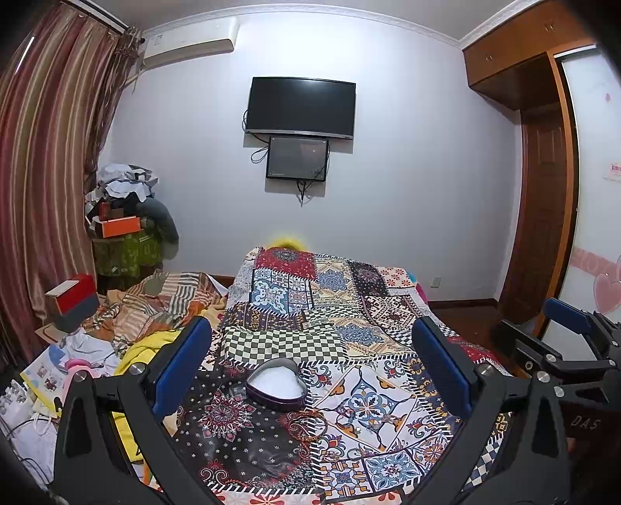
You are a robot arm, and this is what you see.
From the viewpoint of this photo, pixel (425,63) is 1.35 meters away.
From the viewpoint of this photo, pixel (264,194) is 1.60 meters away.
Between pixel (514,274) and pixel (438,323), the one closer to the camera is pixel (438,323).
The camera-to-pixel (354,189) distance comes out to 1.62 meters.
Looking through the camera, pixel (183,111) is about 1.40 meters away.
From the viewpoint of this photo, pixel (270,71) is 1.36 meters away.
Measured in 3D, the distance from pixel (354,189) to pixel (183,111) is 1.43 meters.
